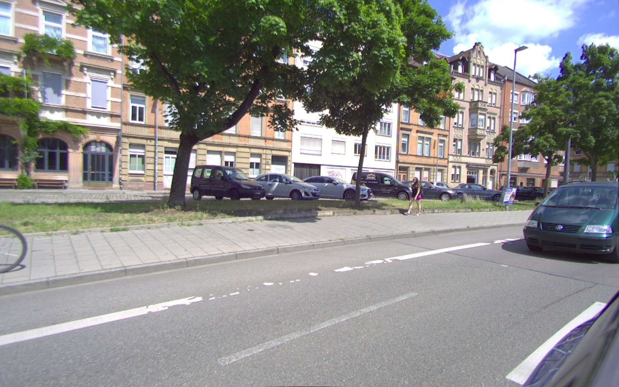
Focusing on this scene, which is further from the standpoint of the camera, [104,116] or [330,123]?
[104,116]

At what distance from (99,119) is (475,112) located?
42.8 m

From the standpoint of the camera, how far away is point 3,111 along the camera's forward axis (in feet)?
62.5

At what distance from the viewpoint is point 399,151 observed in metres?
37.1

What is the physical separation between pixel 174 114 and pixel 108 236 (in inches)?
148

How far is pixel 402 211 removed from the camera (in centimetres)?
1405

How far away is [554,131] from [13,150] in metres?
38.7

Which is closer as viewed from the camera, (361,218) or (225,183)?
(361,218)

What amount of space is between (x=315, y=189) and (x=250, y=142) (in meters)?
13.2

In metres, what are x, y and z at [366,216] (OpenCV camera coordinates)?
(2.33, 0.98, 12.25)

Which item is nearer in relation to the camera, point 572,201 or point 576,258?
point 576,258

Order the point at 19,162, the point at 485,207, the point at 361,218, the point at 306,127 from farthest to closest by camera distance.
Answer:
the point at 306,127, the point at 19,162, the point at 485,207, the point at 361,218

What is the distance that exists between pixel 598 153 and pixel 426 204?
1990 centimetres

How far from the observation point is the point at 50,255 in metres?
5.58

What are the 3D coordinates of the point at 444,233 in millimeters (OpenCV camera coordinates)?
(4568, 1381, 10481)

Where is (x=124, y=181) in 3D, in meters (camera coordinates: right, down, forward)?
(-13.21, -0.63, 23.40)

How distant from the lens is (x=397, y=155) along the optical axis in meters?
37.0

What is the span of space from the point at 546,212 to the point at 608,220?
1124 mm

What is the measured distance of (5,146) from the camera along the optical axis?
79.2ft

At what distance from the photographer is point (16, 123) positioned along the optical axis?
797 inches

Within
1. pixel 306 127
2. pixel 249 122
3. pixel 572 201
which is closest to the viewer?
pixel 572 201

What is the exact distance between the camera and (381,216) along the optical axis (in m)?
12.4

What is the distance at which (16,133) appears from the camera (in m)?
20.3
